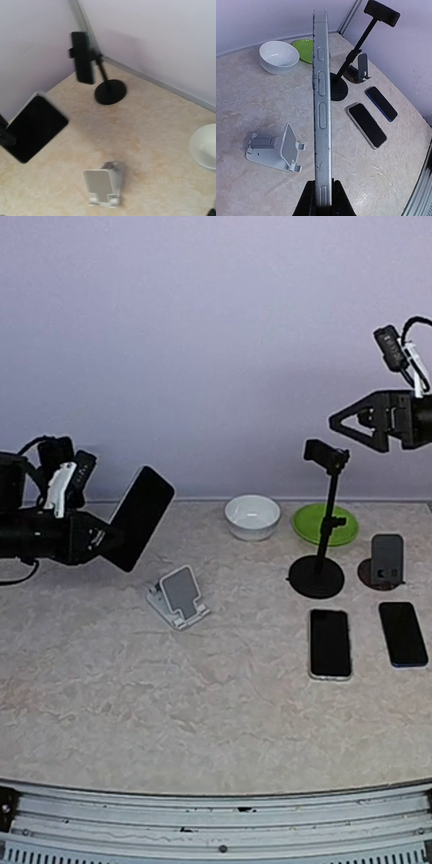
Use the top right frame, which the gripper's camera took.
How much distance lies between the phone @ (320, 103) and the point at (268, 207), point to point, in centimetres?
Approx. 29.1 cm.
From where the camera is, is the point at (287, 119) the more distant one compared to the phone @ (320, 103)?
Yes.
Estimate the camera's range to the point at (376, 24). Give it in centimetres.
Approx. 70.9 cm.
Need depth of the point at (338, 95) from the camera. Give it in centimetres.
Approx. 48.3 cm.
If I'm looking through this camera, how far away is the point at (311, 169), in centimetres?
Approx. 33.8 cm.
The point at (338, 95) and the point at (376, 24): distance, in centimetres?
Approx. 50.4 cm.
